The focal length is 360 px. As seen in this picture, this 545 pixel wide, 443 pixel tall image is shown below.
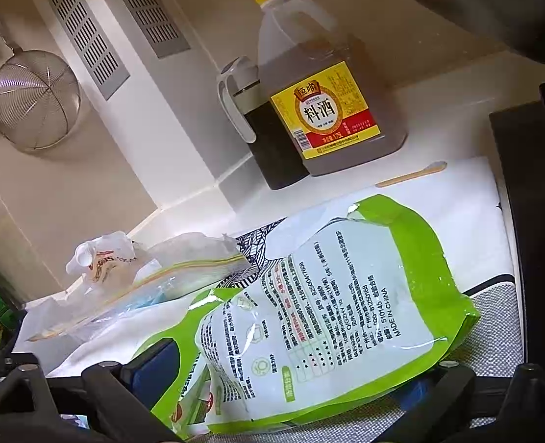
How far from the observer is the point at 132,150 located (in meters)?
0.54

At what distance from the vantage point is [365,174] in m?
0.39

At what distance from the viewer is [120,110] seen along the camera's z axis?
507 millimetres

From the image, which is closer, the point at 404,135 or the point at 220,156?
the point at 404,135

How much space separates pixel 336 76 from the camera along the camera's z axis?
36.5cm

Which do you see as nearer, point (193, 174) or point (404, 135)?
point (404, 135)

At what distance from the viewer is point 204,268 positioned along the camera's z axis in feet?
0.86

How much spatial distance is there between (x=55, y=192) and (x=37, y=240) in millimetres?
74

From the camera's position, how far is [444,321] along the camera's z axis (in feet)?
0.31

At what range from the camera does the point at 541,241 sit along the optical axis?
0.505ft

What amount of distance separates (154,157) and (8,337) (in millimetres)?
478

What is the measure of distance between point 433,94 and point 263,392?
17.33 inches

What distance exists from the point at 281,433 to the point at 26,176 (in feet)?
1.59

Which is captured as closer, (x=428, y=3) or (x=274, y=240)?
(x=428, y=3)

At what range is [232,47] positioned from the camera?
1.690 feet

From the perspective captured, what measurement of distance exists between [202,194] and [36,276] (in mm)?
284

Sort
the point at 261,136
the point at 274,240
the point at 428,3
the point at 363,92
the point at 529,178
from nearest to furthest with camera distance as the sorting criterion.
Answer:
the point at 428,3 < the point at 529,178 < the point at 274,240 < the point at 363,92 < the point at 261,136

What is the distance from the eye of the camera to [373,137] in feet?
1.27

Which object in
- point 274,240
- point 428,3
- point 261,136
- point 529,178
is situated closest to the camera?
point 428,3

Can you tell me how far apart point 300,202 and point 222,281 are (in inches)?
7.02

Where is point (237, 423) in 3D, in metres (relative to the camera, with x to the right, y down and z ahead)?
(-0.014, 0.074, 0.121)

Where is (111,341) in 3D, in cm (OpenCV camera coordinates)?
(-11.9, 8.5, 23.9)

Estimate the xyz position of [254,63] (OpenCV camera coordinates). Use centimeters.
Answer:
(-2.7, -23.2, 50.4)
